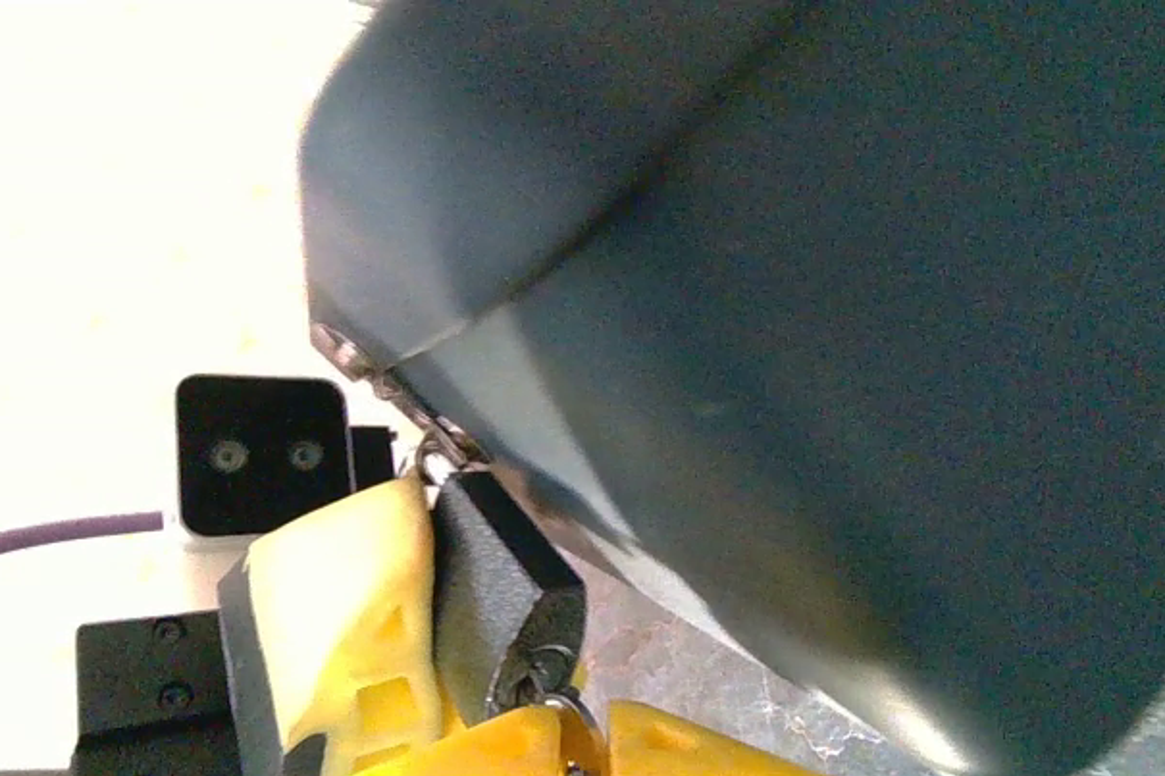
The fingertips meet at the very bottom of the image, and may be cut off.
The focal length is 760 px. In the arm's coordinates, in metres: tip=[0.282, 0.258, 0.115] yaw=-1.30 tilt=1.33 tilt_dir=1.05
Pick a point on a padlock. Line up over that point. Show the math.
Padlock: at (513, 578)
Going straight down, the gripper lands at: (1149, 725)
Error right in the image ≈ -0.003 m
Error up in the image ≈ 0.020 m
Image right, in the arm's axes = (cos(yaw), sin(yaw)) = (cos(-1.30), sin(-1.30)) = (0.267, -0.964)
Image up, in the arm's axes = (-sin(yaw), cos(yaw)) = (0.964, 0.267)
Move = error right × image right + error up × image up = -0.003 × (0.267, -0.964) + 0.020 × (0.964, 0.267) = (0.018, 0.008) m
Goal = tip + move = (0.282, 0.258) + (0.018, 0.008) = (0.300, 0.266) m
Distance to move = √(0.018² + 0.008²) = 0.01970 m
Lined up to begin with (within 0.02 m)? 0.01970 < 0.02, so yes
